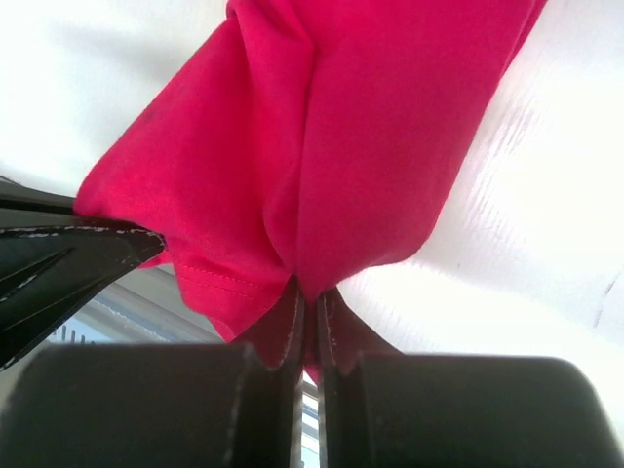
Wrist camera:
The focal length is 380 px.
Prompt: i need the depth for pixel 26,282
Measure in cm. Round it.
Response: around 13 centimetres

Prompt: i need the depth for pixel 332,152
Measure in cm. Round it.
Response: around 15 centimetres

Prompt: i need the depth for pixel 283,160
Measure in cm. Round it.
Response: around 16 centimetres

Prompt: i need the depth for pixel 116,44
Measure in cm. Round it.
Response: around 26 centimetres

